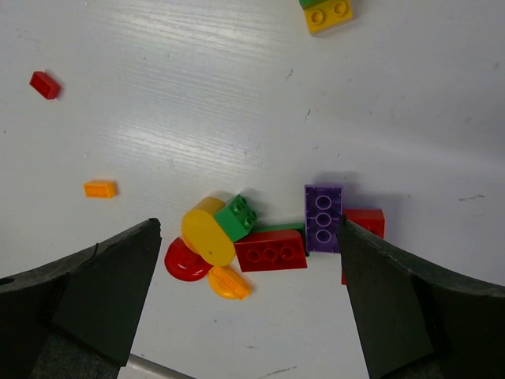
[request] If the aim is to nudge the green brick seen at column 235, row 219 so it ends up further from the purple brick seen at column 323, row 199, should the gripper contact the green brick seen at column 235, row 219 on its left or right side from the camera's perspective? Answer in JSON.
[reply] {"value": "right"}
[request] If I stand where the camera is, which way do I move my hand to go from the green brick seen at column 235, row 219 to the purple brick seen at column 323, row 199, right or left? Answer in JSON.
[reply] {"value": "right"}
